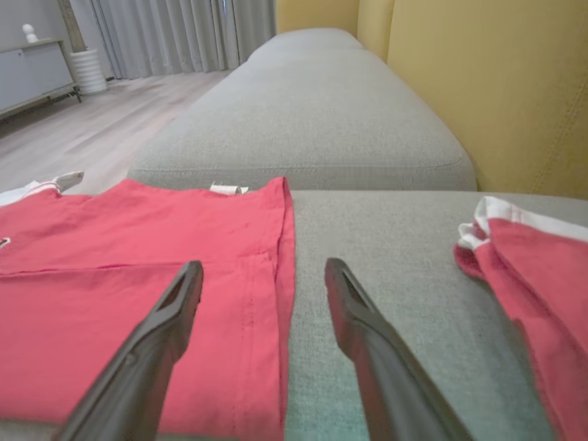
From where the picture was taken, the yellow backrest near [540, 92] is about 376 mm away.
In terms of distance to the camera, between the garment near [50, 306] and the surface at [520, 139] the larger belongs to the surface at [520, 139].
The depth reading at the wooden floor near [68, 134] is 1748 mm.
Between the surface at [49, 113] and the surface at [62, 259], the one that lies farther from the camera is the surface at [49, 113].
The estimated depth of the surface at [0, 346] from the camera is 135 mm.
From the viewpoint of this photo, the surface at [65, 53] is 2289 mm away.
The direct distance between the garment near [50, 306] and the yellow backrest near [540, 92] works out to 514 mm.
